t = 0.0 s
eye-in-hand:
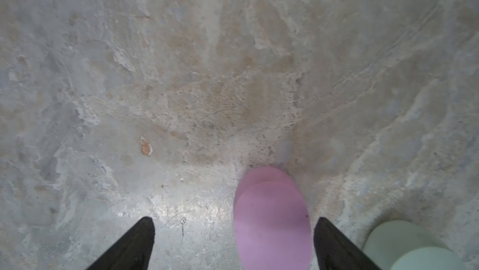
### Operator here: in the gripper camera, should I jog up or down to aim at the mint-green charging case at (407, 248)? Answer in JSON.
{"result": "down"}

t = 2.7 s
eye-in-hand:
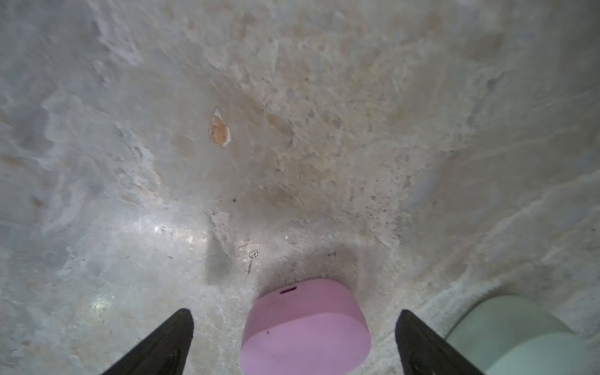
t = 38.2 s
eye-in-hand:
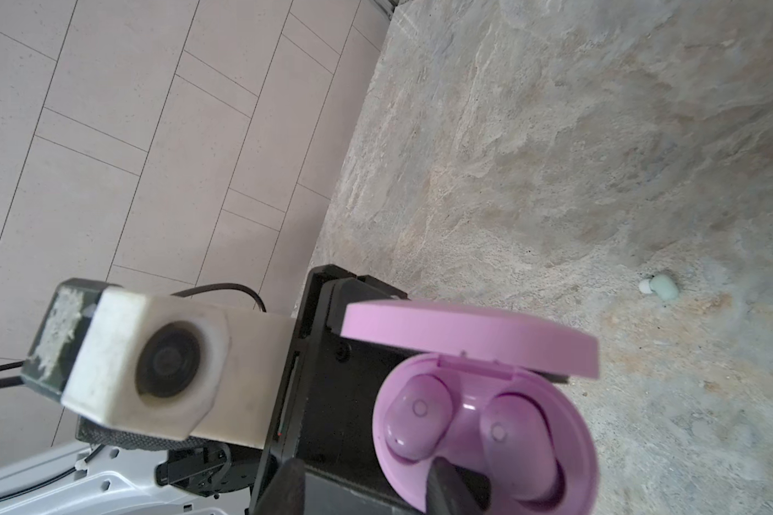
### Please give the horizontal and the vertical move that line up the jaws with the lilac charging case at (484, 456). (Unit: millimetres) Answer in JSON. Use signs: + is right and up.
{"right_mm": 33, "up_mm": 6}

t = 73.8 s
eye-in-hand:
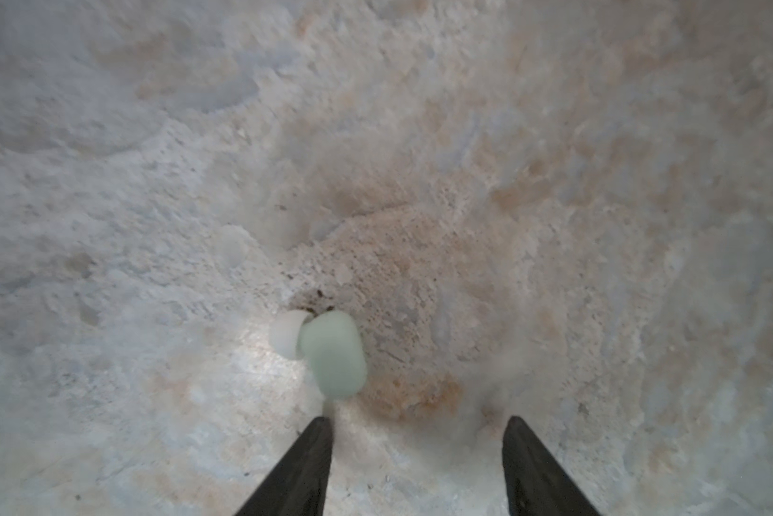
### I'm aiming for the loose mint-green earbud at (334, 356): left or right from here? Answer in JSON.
{"result": "left"}

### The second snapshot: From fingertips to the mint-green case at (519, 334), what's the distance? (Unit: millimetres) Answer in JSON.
{"result_mm": 106}

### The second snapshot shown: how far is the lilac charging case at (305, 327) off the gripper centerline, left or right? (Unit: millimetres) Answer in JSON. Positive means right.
{"right_mm": 8}

